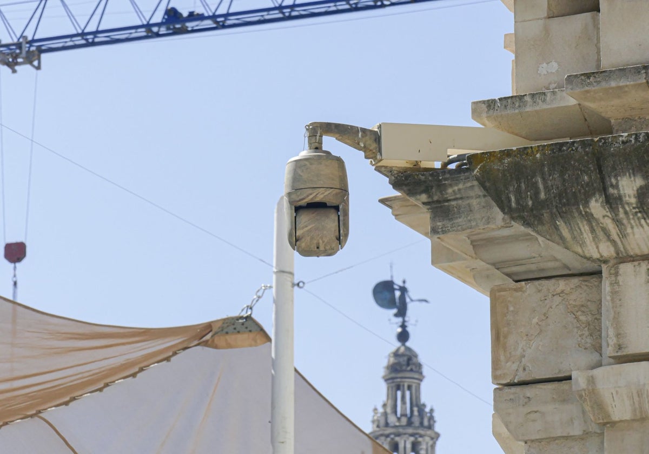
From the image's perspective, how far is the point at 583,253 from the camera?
10.6 meters

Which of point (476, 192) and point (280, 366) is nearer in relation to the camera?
point (476, 192)

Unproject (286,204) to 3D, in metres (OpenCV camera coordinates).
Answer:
(-0.17, -0.10, 11.59)

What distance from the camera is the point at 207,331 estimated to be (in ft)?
71.6

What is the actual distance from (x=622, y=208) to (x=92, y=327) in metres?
11.5

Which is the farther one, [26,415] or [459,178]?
[26,415]

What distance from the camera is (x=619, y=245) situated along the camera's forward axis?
10477 mm

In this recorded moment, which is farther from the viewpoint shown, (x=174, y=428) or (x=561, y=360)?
(x=174, y=428)

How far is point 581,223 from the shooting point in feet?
34.4

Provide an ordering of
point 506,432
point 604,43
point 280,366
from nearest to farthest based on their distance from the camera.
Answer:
point 604,43 < point 506,432 < point 280,366

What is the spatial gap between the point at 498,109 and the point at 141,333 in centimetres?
1071

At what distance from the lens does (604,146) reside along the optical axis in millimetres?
10203

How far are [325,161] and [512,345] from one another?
1.21 metres

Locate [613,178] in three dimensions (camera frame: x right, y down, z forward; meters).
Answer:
(1.15, -0.19, 10.24)

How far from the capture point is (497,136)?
11531 mm

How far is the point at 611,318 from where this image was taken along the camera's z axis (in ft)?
34.2

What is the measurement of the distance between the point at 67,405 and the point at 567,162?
10.6 m

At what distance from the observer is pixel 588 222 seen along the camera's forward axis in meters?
10.5

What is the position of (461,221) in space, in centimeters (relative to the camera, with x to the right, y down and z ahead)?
(60, -3, 1138)

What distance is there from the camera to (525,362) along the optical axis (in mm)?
11000

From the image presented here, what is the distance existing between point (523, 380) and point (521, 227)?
0.65m

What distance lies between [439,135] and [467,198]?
1.65 feet

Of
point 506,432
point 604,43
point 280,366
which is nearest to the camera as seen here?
point 604,43
